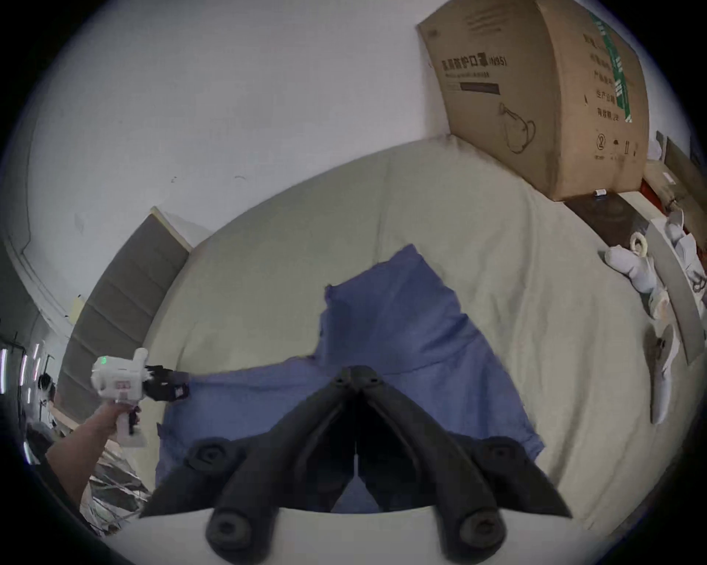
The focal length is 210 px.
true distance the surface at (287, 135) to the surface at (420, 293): 80.9 centimetres
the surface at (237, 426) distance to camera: 23.3 centimetres
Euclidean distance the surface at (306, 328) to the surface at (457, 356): 21.5 centimetres
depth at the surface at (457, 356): 19.9 centimetres
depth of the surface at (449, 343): 21.1 centimetres
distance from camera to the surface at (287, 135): 67.4 centimetres
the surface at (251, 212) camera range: 84.7 centimetres
